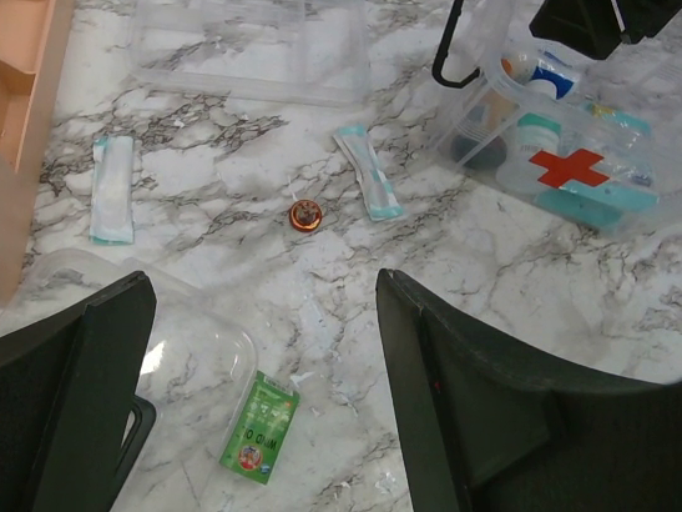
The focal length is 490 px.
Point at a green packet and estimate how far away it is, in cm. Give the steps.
Pixel: (271, 406)
Edges: (239, 418), (283, 437)
Apparent span = √((283 − 239)² + (437 − 418)²) = 48 px
True span ≈ 3.2 cm
Depth = focal length × true span ÷ apparent span = 490 × 3.2 ÷ 48 = 32.7 cm
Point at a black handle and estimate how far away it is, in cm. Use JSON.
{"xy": [439, 58], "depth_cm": 38.1}
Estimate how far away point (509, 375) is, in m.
0.070
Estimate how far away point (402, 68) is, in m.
0.462
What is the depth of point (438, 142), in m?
0.424
